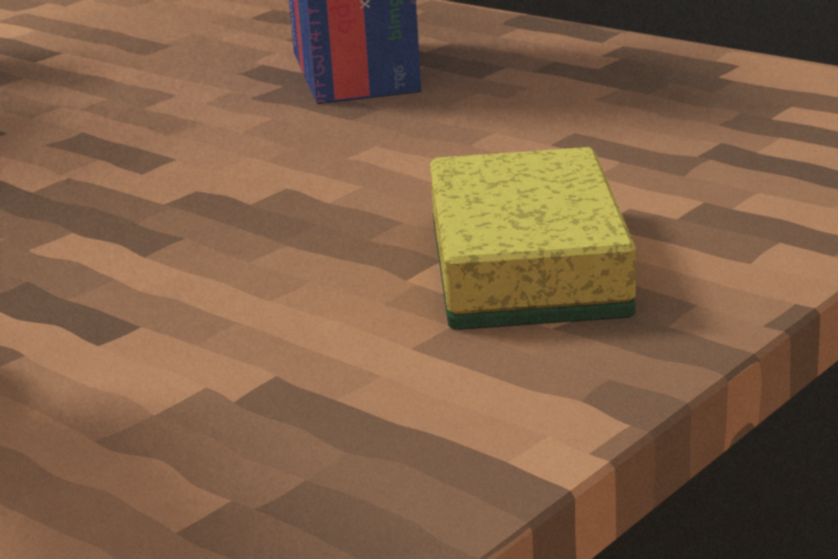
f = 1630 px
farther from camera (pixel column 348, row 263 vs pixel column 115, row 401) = pixel column 348, row 263
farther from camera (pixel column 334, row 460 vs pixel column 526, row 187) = pixel column 526, row 187
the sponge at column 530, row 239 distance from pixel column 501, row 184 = 5.7 cm
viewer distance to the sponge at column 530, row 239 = 59.4 cm
